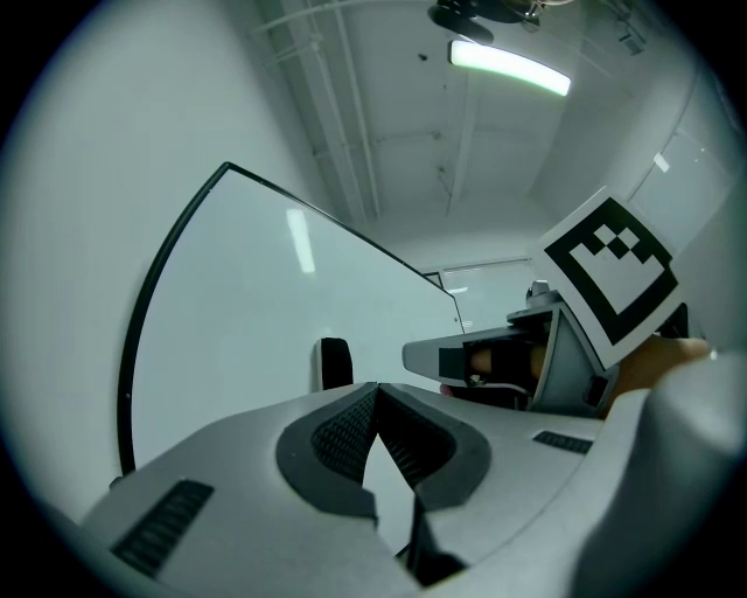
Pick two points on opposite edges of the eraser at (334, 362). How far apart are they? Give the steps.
Physical size: about 5.7 cm
Endpoints: (317, 364), (351, 362)
Size in pixels = sqrt((351 - 317)^2 + (364 - 362)^2) = 34 px
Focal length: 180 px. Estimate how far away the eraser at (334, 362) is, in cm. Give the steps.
Depth = focal length * physical size / size in pixels = 180 * 5.7 / 34 = 30.2 cm
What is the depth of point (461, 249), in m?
2.09
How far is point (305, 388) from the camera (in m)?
0.25
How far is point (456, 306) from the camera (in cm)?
102.7
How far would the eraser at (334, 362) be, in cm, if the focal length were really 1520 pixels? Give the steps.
Depth = focal length * physical size / size in pixels = 1520 * 5.7 / 34 = 254.8 cm
